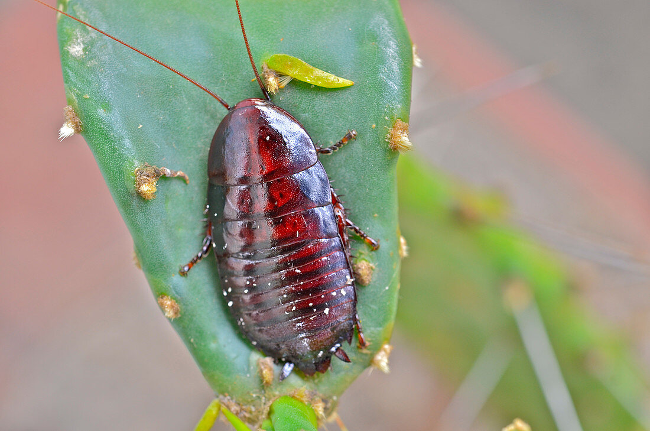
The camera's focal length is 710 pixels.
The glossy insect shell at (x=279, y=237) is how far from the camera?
The estimated depth of the glossy insect shell at (x=279, y=237) from the camera is 7.5 cm.
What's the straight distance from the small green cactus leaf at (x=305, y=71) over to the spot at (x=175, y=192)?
Measured point to point, the small green cactus leaf at (x=305, y=71) and the spot at (x=175, y=192) are 1.9 cm apart.
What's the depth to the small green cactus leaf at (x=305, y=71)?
The estimated depth of the small green cactus leaf at (x=305, y=71) from the camera is 7.3 cm.
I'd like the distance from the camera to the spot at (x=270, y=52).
In this image, the depth of the spot at (x=270, y=52) is roughly 7.4 cm.
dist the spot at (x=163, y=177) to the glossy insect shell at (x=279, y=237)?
Taking depth into account, the spot at (x=163, y=177) and the glossy insect shell at (x=279, y=237) are 1.4 cm apart.
